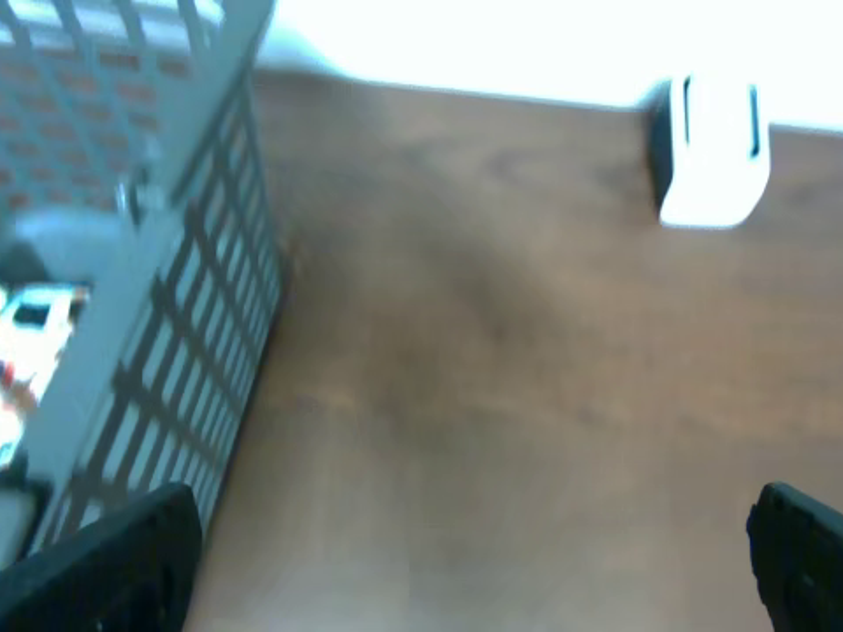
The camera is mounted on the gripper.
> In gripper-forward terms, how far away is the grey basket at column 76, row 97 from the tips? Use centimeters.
30.1
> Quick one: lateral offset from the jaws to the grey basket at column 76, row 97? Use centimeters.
24.3 to the left
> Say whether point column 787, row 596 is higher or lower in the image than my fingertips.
lower
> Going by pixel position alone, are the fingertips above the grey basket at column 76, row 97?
no
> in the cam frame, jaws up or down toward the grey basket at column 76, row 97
up
